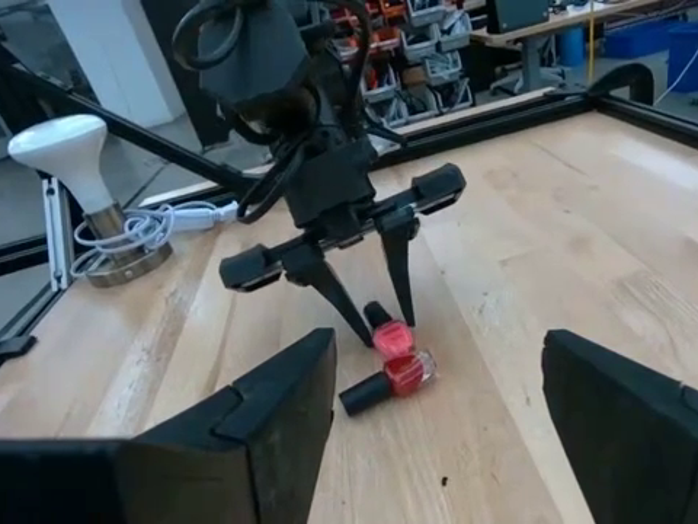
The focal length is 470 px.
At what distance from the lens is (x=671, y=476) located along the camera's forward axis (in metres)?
0.06

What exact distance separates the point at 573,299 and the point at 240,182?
48.0 centimetres

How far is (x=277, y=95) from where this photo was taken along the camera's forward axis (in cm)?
25.9

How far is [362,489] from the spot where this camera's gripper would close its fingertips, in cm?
16.6

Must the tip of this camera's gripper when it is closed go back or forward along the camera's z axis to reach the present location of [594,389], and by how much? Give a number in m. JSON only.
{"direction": "back", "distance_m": 0.029}

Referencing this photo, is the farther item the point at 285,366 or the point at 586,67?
the point at 586,67

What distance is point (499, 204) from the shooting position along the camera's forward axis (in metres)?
0.47

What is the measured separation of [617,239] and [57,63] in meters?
5.45

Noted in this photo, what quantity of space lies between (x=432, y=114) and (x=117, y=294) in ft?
6.32

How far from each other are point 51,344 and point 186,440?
0.50 metres

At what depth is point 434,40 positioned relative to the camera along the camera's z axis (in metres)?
2.01

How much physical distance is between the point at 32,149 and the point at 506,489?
52.1cm

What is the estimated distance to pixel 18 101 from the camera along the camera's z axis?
0.59m

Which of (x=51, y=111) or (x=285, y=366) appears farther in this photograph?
(x=51, y=111)

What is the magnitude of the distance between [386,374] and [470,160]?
39.9 cm

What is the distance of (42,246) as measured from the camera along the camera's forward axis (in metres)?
0.70

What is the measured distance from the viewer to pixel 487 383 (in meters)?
0.28

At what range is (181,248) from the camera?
1.985 feet

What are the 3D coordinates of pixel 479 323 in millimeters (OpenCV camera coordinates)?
(92, 43, 324)

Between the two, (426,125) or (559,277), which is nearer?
(559,277)

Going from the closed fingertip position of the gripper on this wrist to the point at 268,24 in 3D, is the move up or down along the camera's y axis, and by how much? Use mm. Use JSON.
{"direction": "up", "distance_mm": 147}

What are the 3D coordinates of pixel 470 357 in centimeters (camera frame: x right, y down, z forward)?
(7.9, 6.2, 29.8)

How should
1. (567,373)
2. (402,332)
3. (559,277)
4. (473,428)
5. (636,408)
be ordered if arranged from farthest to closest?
(559,277) > (402,332) > (473,428) > (567,373) > (636,408)

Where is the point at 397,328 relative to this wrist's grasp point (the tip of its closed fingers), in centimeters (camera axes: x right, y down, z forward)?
(1.2, 2.4, 19.4)

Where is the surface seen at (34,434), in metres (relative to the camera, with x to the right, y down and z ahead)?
(-0.227, 0.125, 0.360)

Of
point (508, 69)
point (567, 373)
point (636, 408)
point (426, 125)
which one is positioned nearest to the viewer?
point (636, 408)

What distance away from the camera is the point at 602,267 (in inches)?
13.30
